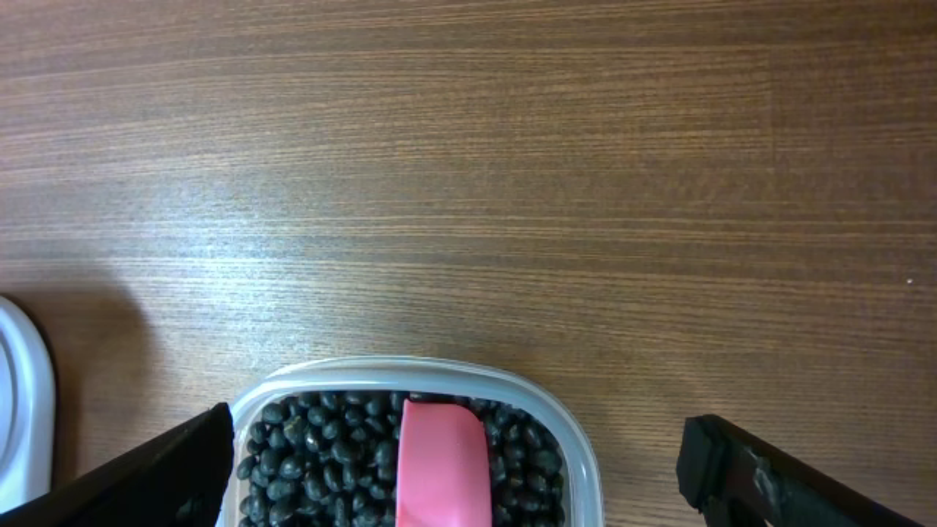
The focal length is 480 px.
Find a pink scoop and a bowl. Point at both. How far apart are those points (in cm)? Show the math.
Pink scoop: pixel (444, 491), depth ≈ 17.6 cm
Bowl: pixel (412, 374), depth ≈ 18.9 cm
Difference in the image plane ≈ 4.3 cm
Depth difference = 18.9 − 17.6 = 1.3 cm
Total distance = √(difference in the image plane² + depth difference²) = √(4.3² + 1.3²) = 4.5 cm
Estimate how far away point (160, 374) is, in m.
0.296
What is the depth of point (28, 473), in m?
0.288
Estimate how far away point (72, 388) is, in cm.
31.0
